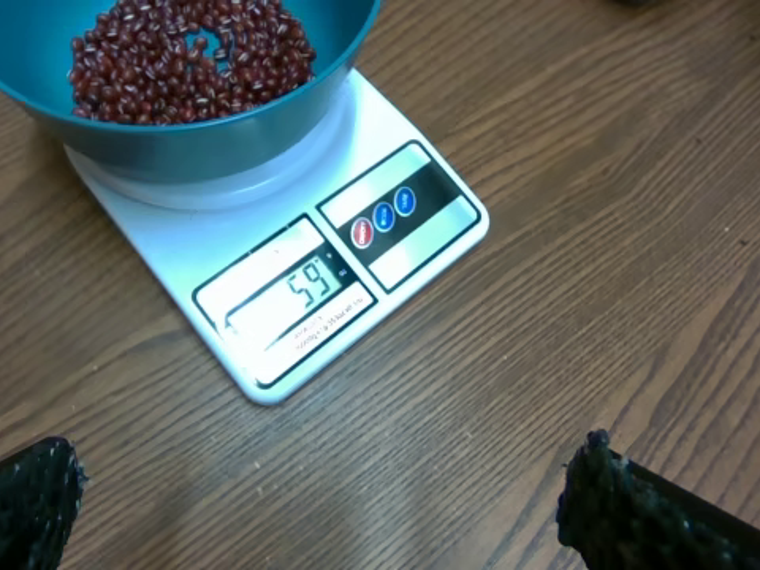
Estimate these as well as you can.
Q: sideways offset the white plastic scale at <288, 266> vs gripper
A: left by 0.019 meters
Q: From the tips of the fingers, how far forward along the approach axis is the blue bowl at <10, 34>?
a: 0.791 meters b: 0.163 meters c: 0.467 meters d: 0.276 meters
A: b
Q: Tell me the sideways offset of the blue bowl at <10, 34> relative to the end effector.
a: left by 0.132 meters b: right by 0.132 meters
A: a
Q: Along the approach axis only, how far from the fingertips to the white plastic scale at <288, 266>?
a: 0.068 meters b: 0.149 meters
A: b
